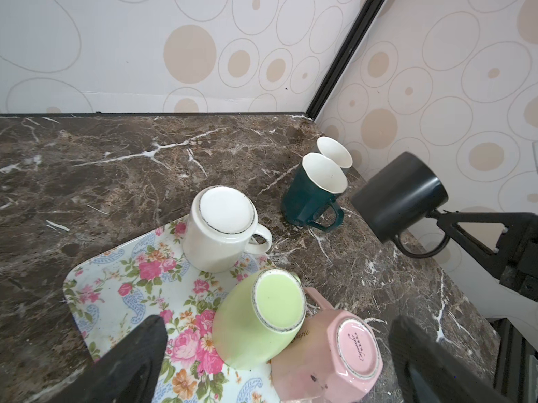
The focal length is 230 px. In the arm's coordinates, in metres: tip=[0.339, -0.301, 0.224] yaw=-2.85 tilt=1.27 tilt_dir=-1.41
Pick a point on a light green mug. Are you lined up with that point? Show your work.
Light green mug: at (261, 312)
Where the gripper would land if lowered vertically: (196, 391)
Gap right in the picture ≈ 0.030 m
Gap up in the picture ≈ 0.043 m
Picture right, in the arm's axes = (cos(yaw), sin(yaw)) = (cos(-2.85), sin(-2.85)) = (-0.958, -0.287)
Picture up, in the arm's axes = (-sin(yaw), cos(yaw)) = (0.287, -0.958)
Move = gap right * picture right + gap up * picture up = 0.030 * (-0.958, -0.287) + 0.043 * (0.287, -0.958) = (-0.016, -0.050) m
Target = tip + move = (0.339, -0.301) + (-0.016, -0.050) = (0.323, -0.351) m
Distance to move = sqrt((-0.016)^2 + (-0.050)^2) = 0.052 m
Lined up (within 0.02 m)? 0.052 >= 0.02, so no
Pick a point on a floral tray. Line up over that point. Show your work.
Floral tray: at (140, 280)
Where the gripper would land if lowered vertically: (196, 391)
Gap right in the picture ≈ -0.088 m
Gap up in the picture ≈ 0.094 m
Picture right, in the arm's axes = (cos(yaw), sin(yaw)) = (cos(-2.85), sin(-2.85)) = (-0.958, -0.287)
Picture up, in the arm's axes = (-sin(yaw), cos(yaw)) = (0.287, -0.958)
Move = gap right * picture right + gap up * picture up = -0.088 * (-0.958, -0.287) + 0.094 * (0.287, -0.958) = (0.111, -0.065) m
Target = tip + move = (0.339, -0.301) + (0.111, -0.065) = (0.450, -0.366) m
Distance to move = sqrt(0.111^2 + (-0.065)^2) = 0.129 m
Lined up before moving (within 0.02 m)? 0.129 >= 0.02, so no
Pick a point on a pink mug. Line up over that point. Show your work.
Pink mug: at (329, 365)
Where the gripper would land if lowered vertically: (196, 391)
Gap right in the picture ≈ 0.098 m
Gap up in the picture ≈ 0.012 m
Picture right, in the arm's axes = (cos(yaw), sin(yaw)) = (cos(-2.85), sin(-2.85)) = (-0.958, -0.287)
Picture up, in the arm's axes = (-sin(yaw), cos(yaw)) = (0.287, -0.958)
Move = gap right * picture right + gap up * picture up = 0.098 * (-0.958, -0.287) + 0.012 * (0.287, -0.958) = (-0.090, -0.040) m
Target = tip + move = (0.339, -0.301) + (-0.090, -0.040) = (0.249, -0.341) m
Distance to move = sqrt((-0.090)^2 + (-0.040)^2) = 0.098 m
Lined up before moving (within 0.02 m)? 0.098 >= 0.02, so no
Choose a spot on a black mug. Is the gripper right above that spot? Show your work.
Black mug: at (402, 196)
Where the gripper would land if lowered vertically: (196, 391)
Gap right in the picture ≈ 0.166 m
Gap up in the picture ≈ 0.156 m
Picture right, in the arm's axes = (cos(yaw), sin(yaw)) = (cos(-2.85), sin(-2.85)) = (-0.958, -0.287)
Picture up, in the arm's axes = (-sin(yaw), cos(yaw)) = (0.287, -0.958)
Move = gap right * picture right + gap up * picture up = 0.166 * (-0.958, -0.287) + 0.156 * (0.287, -0.958) = (-0.114, -0.197) m
Target = tip + move = (0.339, -0.301) + (-0.114, -0.197) = (0.225, -0.498) m
Distance to move = sqrt((-0.114)^2 + (-0.197)^2) = 0.228 m
Lined up (within 0.02 m)? 0.228 >= 0.02, so no
